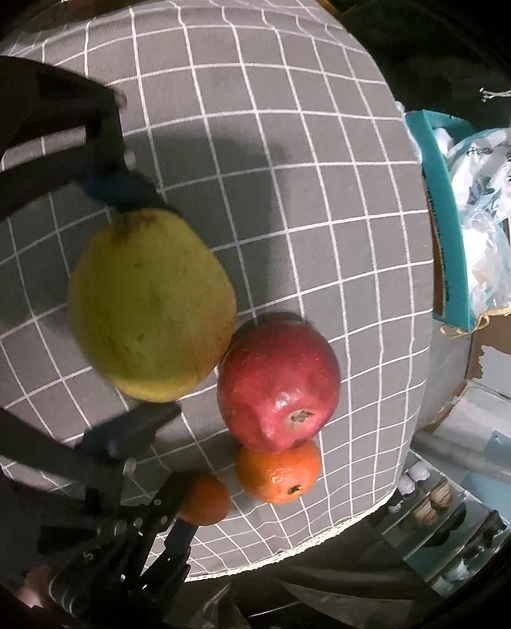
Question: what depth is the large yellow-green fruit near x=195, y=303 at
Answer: About 78 mm.

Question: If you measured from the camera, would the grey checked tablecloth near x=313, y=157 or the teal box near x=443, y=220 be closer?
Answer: The grey checked tablecloth is closer.

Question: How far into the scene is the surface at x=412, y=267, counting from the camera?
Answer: Estimated at 156 mm.

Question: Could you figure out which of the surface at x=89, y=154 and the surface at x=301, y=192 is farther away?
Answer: Farther: the surface at x=301, y=192

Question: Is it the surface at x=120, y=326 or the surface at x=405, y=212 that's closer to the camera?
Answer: That would be the surface at x=120, y=326.

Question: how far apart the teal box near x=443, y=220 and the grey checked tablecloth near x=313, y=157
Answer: That's roughly 264 mm.

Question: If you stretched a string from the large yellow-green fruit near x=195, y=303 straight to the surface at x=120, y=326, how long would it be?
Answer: Close to 26 mm.

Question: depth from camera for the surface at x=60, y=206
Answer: Roughly 95 mm from the viewpoint.

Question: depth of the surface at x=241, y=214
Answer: Roughly 131 mm from the viewpoint.

